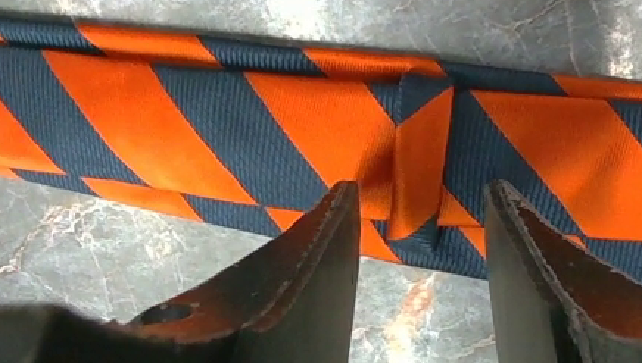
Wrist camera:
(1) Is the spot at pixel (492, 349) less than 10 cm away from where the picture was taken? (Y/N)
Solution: N
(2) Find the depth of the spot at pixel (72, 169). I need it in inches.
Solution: 7.2 in
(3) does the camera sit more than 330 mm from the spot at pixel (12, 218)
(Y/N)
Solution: N
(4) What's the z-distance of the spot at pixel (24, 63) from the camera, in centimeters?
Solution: 17.8 cm
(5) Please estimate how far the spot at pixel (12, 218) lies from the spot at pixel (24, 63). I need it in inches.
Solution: 2.3 in
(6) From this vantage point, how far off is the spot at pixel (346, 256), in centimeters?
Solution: 12.1 cm
